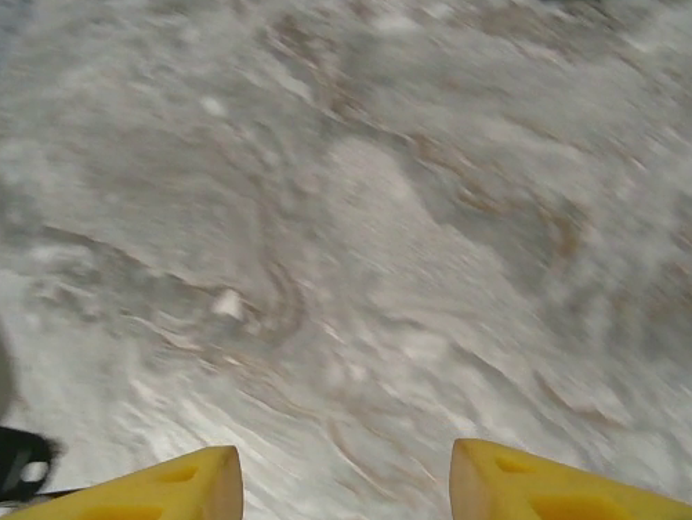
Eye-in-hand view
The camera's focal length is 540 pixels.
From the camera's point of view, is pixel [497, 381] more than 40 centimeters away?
no

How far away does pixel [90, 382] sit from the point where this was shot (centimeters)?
36.9 centimeters

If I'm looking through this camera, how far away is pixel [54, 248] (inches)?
18.0 inches

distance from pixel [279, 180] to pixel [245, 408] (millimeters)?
149 millimeters

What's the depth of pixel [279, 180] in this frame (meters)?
0.361 meters

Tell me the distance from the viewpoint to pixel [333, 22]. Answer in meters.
0.402 meters

